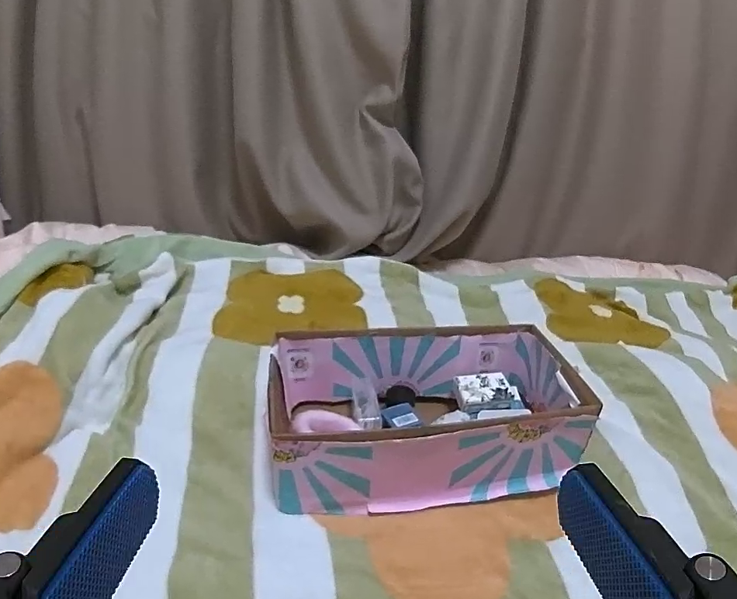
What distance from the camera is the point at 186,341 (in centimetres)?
67.3

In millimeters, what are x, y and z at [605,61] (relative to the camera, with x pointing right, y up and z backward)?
(558, 570, -936)

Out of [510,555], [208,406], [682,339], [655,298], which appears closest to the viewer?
[510,555]

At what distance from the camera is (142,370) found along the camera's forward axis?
610mm

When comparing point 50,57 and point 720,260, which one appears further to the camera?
point 720,260

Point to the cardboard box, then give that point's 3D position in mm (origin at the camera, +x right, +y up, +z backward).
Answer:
(421,468), at (50, -157, -429)

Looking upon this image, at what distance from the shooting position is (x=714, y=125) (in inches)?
39.06

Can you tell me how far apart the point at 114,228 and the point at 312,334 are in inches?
28.27

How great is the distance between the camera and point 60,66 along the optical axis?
88.4 centimetres

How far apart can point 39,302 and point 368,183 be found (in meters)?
0.678

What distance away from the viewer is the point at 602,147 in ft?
3.362

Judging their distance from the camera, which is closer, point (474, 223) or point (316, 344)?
point (316, 344)

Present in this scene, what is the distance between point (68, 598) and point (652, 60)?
1317mm

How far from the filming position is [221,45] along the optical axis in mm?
931

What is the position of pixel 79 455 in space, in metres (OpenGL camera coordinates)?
(-0.340, -0.179, -0.468)

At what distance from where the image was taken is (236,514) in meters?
0.427

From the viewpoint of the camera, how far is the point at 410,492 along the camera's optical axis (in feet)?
1.454

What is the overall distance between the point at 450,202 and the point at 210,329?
58.8cm
